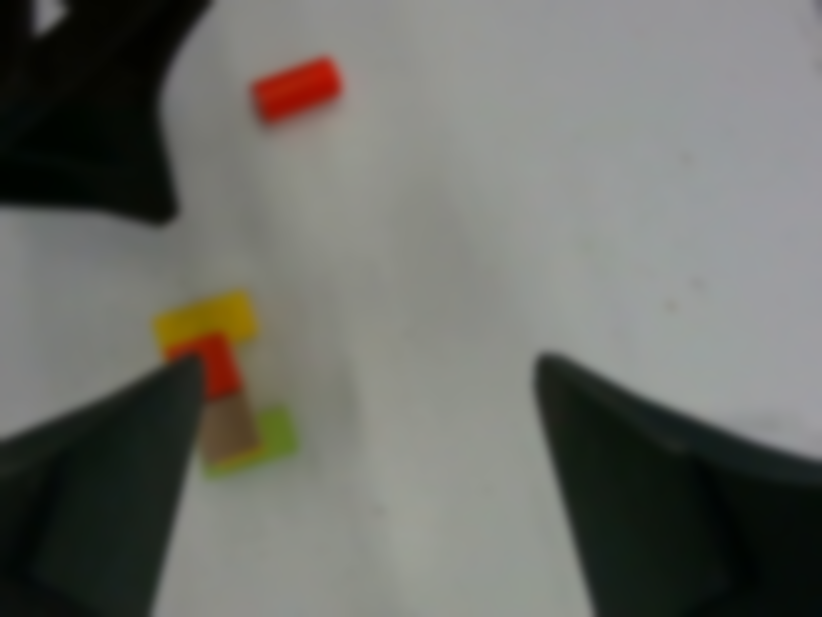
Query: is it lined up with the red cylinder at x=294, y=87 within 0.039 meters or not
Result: No
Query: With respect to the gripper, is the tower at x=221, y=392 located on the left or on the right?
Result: Left, judging by the image.
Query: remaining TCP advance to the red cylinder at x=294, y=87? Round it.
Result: 0.22 meters.
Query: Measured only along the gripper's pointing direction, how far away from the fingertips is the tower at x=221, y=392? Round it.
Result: Around 0.03 meters forward.
